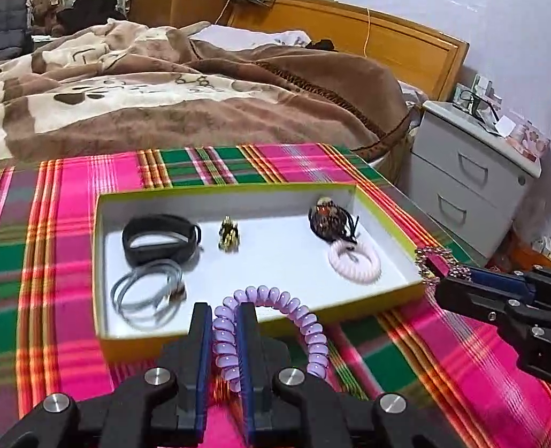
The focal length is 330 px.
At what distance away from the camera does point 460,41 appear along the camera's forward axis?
3.292 ft

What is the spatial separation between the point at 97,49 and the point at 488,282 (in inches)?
52.95

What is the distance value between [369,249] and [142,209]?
22.6 centimetres

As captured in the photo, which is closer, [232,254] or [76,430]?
[76,430]

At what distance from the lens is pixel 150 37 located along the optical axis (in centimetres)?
112.2

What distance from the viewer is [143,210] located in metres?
0.283

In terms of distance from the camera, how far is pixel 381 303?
0.259m

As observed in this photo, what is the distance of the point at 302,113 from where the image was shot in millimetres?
868

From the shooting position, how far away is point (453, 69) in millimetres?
1056

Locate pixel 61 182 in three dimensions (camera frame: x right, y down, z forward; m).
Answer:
(-0.238, -0.048, 0.310)

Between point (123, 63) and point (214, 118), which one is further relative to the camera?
point (123, 63)

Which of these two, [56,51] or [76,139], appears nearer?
[76,139]

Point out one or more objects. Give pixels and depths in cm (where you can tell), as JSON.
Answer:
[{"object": "black band", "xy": [161, 246]}, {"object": "clip", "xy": [434, 262]}, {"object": "purple coil hair tie", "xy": [308, 334]}, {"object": "grey nightstand", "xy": [471, 174], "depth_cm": 82.5}, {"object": "brown blanket", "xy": [123, 104], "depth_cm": 64.7}, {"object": "bead bracelet", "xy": [329, 219]}]

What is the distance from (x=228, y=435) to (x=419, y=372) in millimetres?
157

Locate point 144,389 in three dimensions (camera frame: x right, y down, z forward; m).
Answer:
(-0.031, 0.041, 0.068)

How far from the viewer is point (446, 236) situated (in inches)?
15.92

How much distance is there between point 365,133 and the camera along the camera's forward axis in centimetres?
83.4

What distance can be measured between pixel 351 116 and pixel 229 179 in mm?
579
